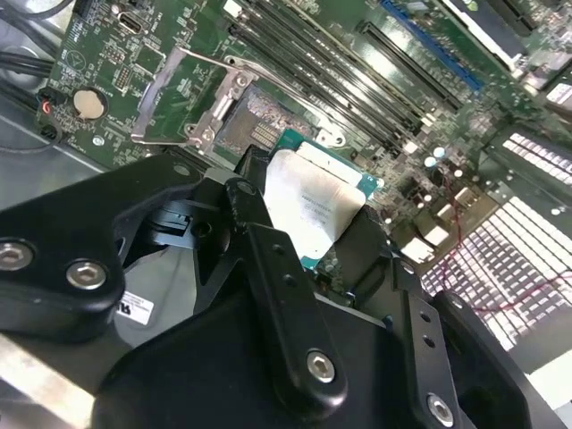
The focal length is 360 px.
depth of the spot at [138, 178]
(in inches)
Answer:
In camera coordinates, the spot at [138, 178] has a depth of 3.7 inches.
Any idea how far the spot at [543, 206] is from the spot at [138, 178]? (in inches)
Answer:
Measured point to point, the spot at [543, 206] and the spot at [138, 178] are 9.7 inches apart.
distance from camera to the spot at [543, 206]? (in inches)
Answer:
The estimated depth of the spot at [543, 206] from the camera is 8.9 inches.
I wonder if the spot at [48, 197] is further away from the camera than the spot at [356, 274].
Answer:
Nope.
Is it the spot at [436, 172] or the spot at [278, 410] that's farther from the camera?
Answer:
Of the spot at [436, 172] and the spot at [278, 410], the more remote from the camera is the spot at [436, 172].
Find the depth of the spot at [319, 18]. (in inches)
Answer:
Measured from the camera, the spot at [319, 18] is 8.9 inches away.
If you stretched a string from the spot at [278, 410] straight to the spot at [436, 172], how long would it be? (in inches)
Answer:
The spot at [278, 410] and the spot at [436, 172] are 10.2 inches apart.
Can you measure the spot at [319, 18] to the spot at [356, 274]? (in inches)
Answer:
Measured point to point, the spot at [319, 18] and the spot at [356, 274] are 6.8 inches apart.
